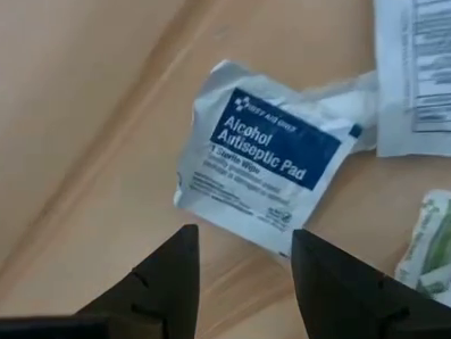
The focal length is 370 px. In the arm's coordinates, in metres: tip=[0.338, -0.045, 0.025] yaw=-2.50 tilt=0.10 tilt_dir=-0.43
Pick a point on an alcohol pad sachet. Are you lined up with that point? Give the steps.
Alcohol pad sachet: pixel (264, 159)
Spot straight below the gripper: (248, 226)
Offset right in the image ≈ 0.005 m
Offset up in the image ≈ 0.023 m
Image right, in the arm's axes = (cos(yaw), sin(yaw)) = (cos(-2.50), sin(-2.50)) = (-0.801, -0.598)
Image up, in the arm's axes = (-sin(yaw), cos(yaw)) = (0.598, -0.801)
Move = offset right × image right + offset up × image up = 0.005 × (-0.801, -0.598) + 0.023 × (0.598, -0.801) = (0.010, -0.021) m
New position = tip + move = (0.338, -0.045) + (0.010, -0.021) = (0.348, -0.066) m
Length of the move = √(0.010² + (-0.021)²) = 0.023 m
Lined up (within 0.02 m)? 0.023 ≥ 0.02, so no
